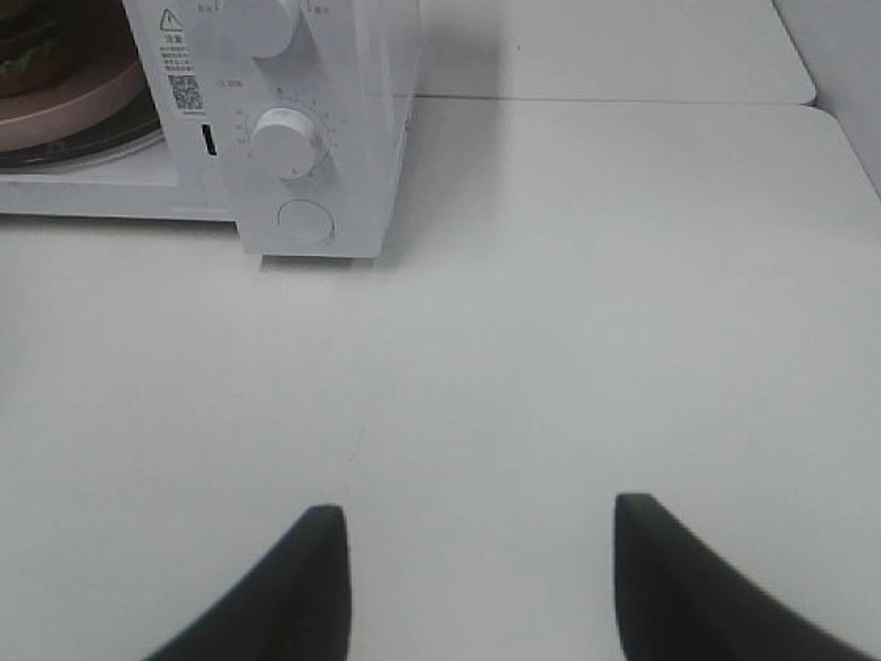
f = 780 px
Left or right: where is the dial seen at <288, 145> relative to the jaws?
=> Left, I think.
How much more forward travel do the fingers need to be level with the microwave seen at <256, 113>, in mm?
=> The microwave seen at <256, 113> is 363 millimetres ahead.
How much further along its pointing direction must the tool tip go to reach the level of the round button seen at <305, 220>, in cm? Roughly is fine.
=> About 40 centimetres, forward only.
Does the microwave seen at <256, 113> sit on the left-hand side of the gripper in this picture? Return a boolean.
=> True
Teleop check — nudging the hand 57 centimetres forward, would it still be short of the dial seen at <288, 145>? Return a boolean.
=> False
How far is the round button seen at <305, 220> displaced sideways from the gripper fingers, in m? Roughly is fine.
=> 0.10 metres left or so.
